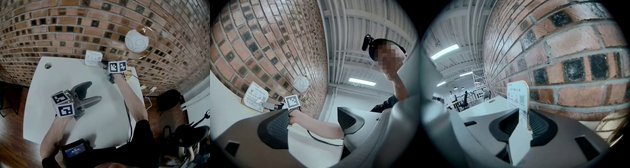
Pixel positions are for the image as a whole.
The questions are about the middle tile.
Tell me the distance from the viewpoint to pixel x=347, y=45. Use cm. 131.9 cm
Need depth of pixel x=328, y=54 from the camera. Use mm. 1436 mm
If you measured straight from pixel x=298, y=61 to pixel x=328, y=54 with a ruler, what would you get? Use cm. 133.6 cm
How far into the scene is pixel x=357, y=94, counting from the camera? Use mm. 2604 mm
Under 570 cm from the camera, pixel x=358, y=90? yes
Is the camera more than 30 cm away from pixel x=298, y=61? yes
